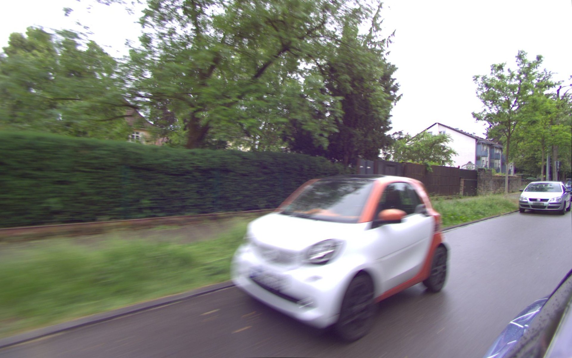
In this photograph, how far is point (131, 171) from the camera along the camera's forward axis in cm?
743

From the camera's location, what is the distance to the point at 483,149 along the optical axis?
5333 cm

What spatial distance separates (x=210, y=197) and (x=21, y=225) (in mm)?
4737

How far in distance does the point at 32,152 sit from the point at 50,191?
84cm

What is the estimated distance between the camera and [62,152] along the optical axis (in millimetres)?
6492

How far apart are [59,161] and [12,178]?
0.84m

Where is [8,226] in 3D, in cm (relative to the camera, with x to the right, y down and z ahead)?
(-556, 99, 600)

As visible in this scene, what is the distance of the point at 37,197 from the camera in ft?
20.6

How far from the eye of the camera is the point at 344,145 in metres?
14.7

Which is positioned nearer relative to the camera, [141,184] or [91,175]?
[91,175]

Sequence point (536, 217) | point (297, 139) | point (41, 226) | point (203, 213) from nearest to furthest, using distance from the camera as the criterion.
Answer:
point (41, 226), point (203, 213), point (536, 217), point (297, 139)

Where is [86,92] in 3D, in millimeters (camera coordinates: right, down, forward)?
(-5828, -2380, 8827)

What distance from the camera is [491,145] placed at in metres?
58.8

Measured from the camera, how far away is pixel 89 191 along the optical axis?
22.3ft

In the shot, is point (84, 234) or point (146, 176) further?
point (146, 176)

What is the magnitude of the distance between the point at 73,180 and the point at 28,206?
3.00ft

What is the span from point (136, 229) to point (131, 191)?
36.6 inches

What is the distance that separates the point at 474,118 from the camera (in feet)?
59.3

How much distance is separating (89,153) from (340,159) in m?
10.8

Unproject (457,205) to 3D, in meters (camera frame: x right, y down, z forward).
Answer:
(6.92, 1.14, 11.69)

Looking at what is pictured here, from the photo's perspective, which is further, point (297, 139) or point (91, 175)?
point (297, 139)

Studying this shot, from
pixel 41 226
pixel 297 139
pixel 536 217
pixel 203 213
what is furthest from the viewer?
pixel 297 139

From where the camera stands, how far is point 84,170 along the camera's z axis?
22.2 feet
